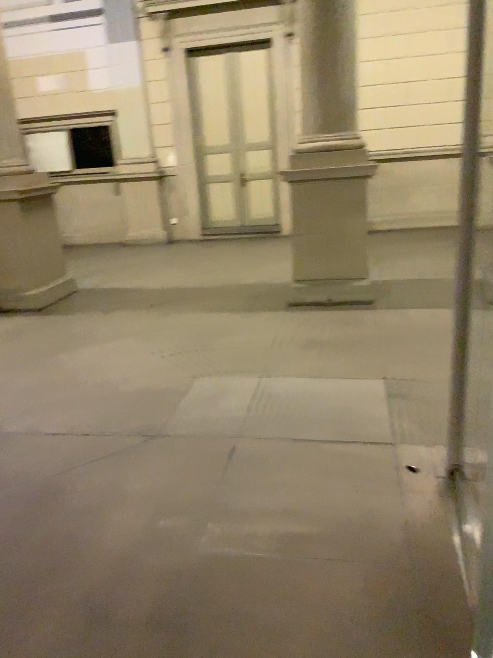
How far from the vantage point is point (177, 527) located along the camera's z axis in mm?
2352

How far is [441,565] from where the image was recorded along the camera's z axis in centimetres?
201

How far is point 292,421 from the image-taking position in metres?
3.20

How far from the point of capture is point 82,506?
2541mm

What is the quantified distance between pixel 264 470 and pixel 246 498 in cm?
24

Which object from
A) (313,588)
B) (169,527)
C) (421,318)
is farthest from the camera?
(421,318)

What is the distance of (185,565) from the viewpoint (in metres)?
2.12

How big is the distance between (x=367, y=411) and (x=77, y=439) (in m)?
1.72

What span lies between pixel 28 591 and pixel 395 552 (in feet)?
4.61

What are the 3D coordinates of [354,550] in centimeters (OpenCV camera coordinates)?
(43, 89, 214)

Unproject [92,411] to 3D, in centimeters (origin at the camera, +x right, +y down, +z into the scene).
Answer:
(-99, 58, 352)

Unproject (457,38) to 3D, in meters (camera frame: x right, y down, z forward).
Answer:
(1.09, -1.45, 2.79)

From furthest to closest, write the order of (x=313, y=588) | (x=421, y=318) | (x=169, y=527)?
(x=421, y=318) → (x=169, y=527) → (x=313, y=588)

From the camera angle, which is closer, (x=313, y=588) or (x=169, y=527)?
(x=313, y=588)

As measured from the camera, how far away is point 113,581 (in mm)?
2072

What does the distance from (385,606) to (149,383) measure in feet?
7.89

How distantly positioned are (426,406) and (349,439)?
618mm

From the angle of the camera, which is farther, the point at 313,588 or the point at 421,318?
the point at 421,318

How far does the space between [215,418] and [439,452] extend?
4.21ft

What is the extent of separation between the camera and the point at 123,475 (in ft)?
9.07

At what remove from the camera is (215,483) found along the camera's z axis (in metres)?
2.65

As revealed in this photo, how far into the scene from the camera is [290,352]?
4.28 m
